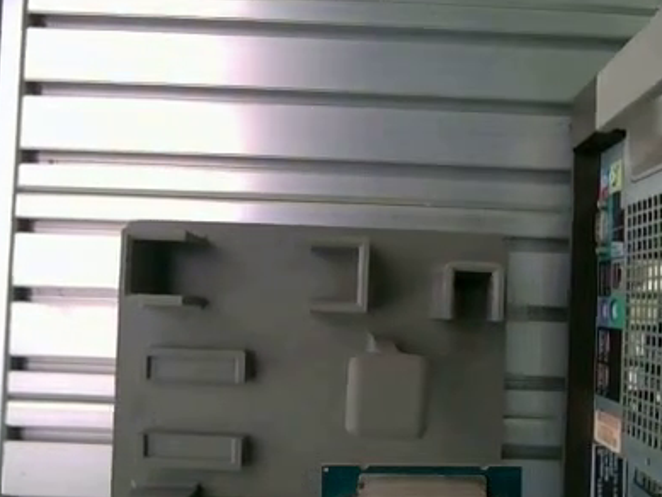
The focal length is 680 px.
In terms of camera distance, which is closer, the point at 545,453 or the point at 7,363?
the point at 545,453

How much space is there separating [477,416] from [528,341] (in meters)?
0.052

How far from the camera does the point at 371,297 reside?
0.380 m

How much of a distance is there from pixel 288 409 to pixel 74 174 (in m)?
0.184

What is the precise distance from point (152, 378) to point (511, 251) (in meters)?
0.214

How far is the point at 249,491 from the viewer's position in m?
0.375

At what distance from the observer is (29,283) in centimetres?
40.0

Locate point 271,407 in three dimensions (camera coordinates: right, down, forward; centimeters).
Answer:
(-3.3, 8.9, 37.8)

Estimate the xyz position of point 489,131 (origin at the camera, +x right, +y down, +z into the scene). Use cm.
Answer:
(9.2, -6.7, 39.0)

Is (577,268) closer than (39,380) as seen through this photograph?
Yes

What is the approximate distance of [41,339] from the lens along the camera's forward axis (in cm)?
39.7

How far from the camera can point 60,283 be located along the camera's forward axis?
39.9cm

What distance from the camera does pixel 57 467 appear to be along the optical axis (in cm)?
39.0

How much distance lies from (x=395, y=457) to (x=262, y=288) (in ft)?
0.396

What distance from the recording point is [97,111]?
1.328 ft

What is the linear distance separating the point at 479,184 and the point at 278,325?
14.0cm

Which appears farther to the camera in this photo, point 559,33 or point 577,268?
point 559,33

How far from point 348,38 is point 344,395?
20.6cm

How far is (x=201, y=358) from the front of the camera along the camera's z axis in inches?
14.66

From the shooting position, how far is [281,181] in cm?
39.5

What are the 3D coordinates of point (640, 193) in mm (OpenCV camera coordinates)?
(145, -26, 307)
